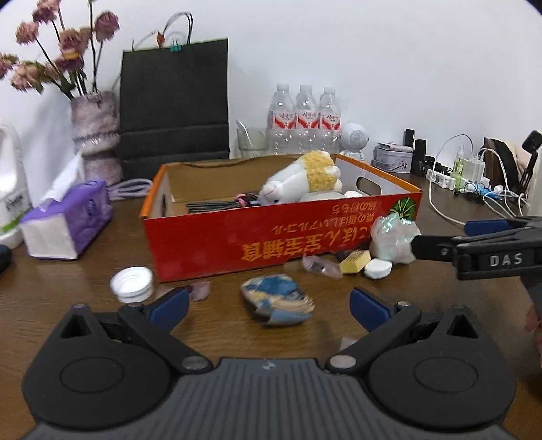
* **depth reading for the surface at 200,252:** 22.8 centimetres
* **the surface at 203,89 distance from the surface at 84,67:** 29.9 centimetres
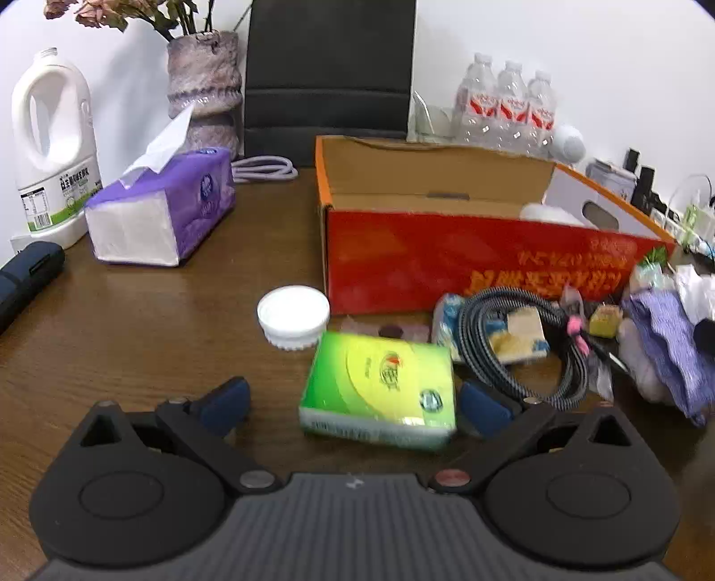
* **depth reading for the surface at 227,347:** 18.3 centimetres
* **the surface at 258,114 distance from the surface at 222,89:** 8.5 centimetres
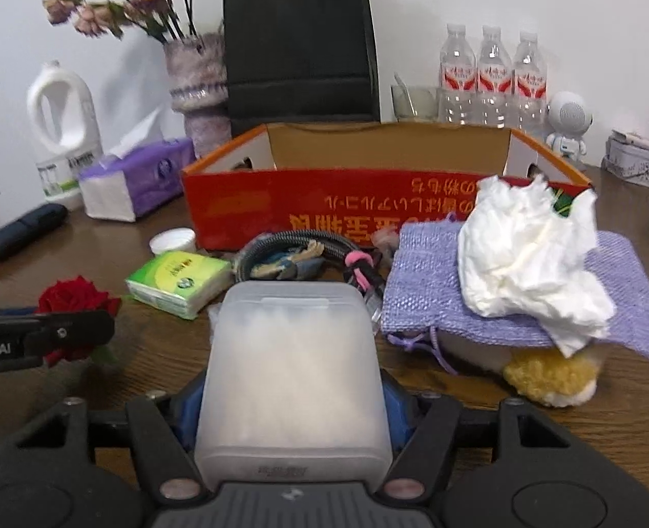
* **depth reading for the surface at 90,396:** 18.2 centimetres
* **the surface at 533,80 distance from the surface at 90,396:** 70.1 centimetres
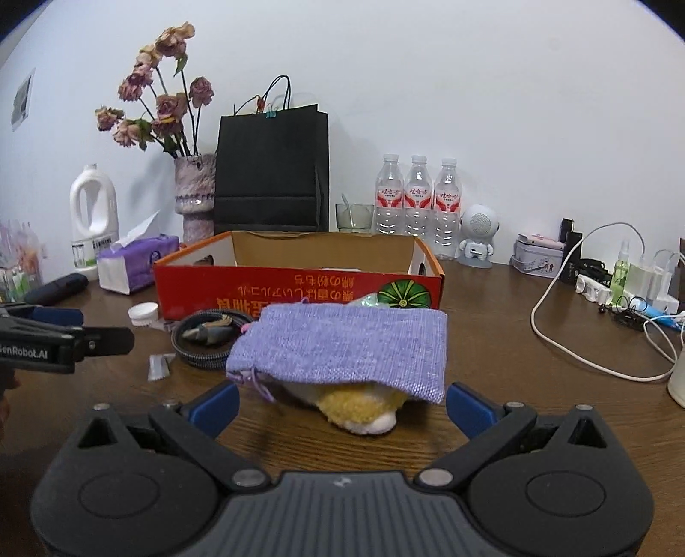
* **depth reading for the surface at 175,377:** 25.0 centimetres
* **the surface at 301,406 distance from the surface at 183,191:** 68.2 centimetres
